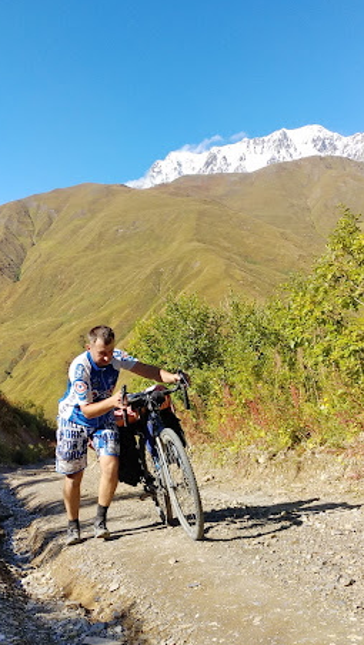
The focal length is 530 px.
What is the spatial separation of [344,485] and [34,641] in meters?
4.66

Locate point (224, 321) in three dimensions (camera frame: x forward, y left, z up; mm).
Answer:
(21684, -1761, 5)

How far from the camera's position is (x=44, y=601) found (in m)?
4.72

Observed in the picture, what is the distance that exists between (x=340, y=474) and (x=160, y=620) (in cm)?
434

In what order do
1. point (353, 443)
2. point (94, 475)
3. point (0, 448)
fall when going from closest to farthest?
1. point (353, 443)
2. point (94, 475)
3. point (0, 448)

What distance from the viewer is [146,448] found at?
6513 millimetres

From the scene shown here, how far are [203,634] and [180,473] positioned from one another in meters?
2.31

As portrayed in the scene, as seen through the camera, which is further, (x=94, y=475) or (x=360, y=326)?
(x=94, y=475)

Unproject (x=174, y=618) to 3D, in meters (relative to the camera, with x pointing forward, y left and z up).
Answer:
(3.61, 0.05, -2.05)

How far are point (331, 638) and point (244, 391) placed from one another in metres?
7.25

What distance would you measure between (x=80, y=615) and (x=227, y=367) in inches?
491

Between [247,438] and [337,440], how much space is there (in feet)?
7.70

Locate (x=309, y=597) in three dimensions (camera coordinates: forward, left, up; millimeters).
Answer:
(3601, -878, -1901)

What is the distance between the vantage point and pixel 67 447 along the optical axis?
619 cm

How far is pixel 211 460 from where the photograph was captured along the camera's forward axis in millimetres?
10604

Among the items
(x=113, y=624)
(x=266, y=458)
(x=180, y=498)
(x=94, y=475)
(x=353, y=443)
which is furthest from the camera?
(x=94, y=475)

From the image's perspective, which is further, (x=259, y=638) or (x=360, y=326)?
(x=360, y=326)

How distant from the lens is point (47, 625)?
4.10m

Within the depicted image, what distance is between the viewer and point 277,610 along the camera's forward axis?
11.3 ft

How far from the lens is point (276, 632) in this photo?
10.3 ft

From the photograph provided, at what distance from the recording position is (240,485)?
886cm

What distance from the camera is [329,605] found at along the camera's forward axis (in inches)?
135

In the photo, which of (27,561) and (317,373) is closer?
(27,561)
